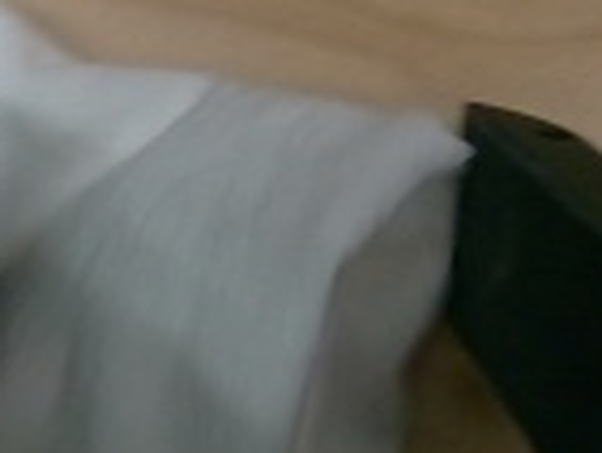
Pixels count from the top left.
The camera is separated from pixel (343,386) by 91 mm.
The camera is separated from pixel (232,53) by 121 mm.
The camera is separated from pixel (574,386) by 80 mm.
